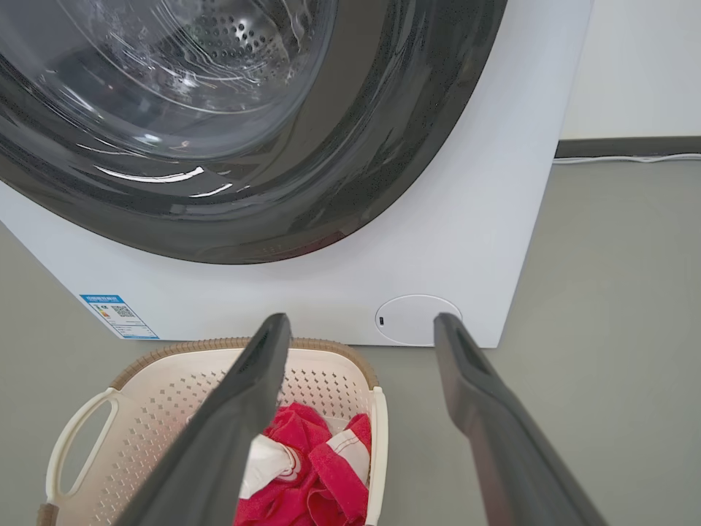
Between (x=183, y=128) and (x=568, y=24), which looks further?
(x=183, y=128)

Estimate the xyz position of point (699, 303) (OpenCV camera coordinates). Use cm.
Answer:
(58.4, 6.6, 56.9)

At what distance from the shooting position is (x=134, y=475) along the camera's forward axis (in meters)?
0.379

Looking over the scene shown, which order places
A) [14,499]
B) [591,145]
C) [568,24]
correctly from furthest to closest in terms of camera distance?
1. [591,145]
2. [14,499]
3. [568,24]

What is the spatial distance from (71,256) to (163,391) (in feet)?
0.737

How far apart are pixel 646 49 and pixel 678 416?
0.827 meters

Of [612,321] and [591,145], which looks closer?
[612,321]

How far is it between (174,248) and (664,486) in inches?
24.47

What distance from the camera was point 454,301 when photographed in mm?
483

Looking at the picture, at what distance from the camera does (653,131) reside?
3.106ft

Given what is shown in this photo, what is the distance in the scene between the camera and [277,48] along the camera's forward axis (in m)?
0.310

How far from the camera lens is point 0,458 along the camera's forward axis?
50.8 centimetres

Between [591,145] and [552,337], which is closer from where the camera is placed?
[552,337]

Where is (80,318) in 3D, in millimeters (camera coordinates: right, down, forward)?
(-540, 110, 711)

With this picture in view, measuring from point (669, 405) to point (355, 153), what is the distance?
0.534 metres

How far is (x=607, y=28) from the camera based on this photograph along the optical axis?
0.792m

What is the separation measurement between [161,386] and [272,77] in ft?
1.201

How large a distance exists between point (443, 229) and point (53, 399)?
0.677m

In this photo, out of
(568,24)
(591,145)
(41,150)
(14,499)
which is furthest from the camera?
(591,145)

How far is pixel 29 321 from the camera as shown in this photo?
0.727 meters

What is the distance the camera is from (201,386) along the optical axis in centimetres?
45.1

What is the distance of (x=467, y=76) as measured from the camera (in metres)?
0.261

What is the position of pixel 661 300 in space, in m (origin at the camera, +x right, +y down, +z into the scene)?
(0.527, 0.063, 0.584)
